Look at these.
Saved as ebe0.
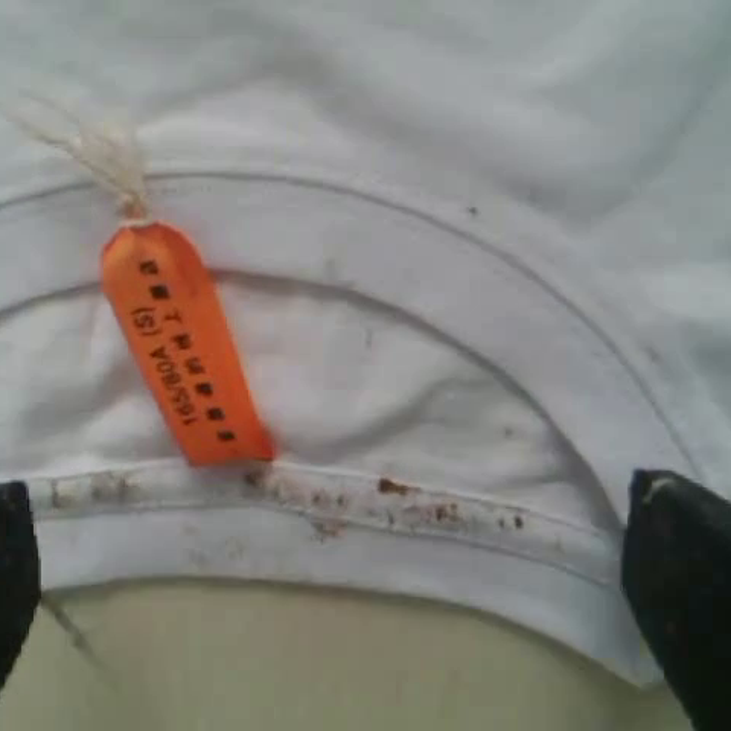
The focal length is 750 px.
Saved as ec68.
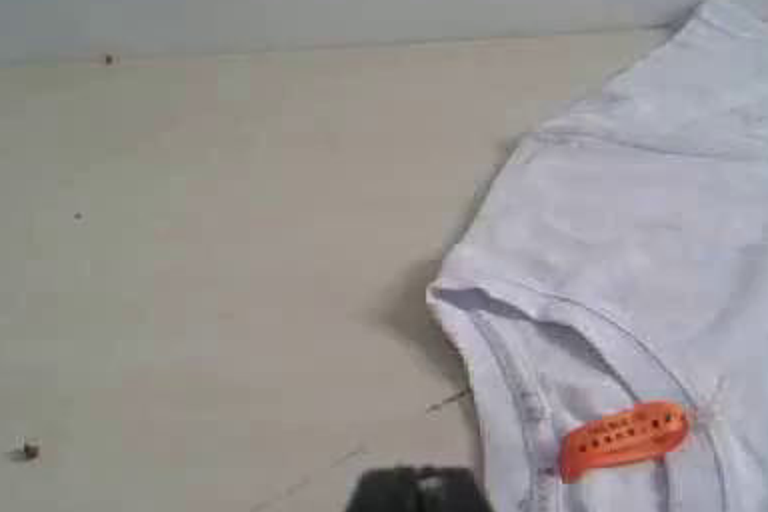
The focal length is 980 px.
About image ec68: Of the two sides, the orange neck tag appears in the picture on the right.
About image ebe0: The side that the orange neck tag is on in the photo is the left.
